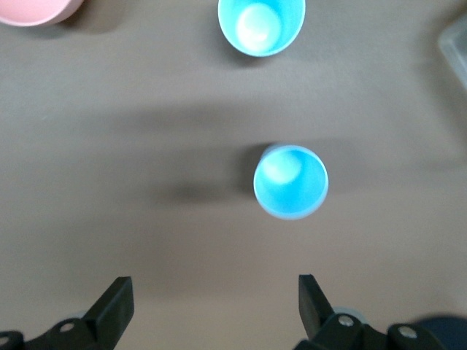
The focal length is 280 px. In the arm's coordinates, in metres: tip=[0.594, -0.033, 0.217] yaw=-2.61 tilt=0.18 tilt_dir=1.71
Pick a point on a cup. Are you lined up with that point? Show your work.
Cup: pixel (260, 27)
Spot straight below the gripper: (236, 173)
Offset right in the image ≈ 0.030 m
Offset up in the image ≈ 0.179 m
Image right, in the arm's axes = (cos(yaw), sin(yaw)) = (cos(-2.61), sin(-2.61)) = (-0.862, -0.507)
Image up, in the arm's axes = (-sin(yaw), cos(yaw)) = (0.507, -0.862)
Move = offset right · image right + offset up · image up = 0.030 · (-0.862, -0.507) + 0.179 · (0.507, -0.862) = (0.065, -0.170) m
New position = tip + move = (0.594, -0.033) + (0.065, -0.170) = (0.659, -0.203) m
Length of the move = √(0.065² + (-0.170)²) = 0.182 m
Lined up (within 0.02 m)? 0.182 ≥ 0.02, so no
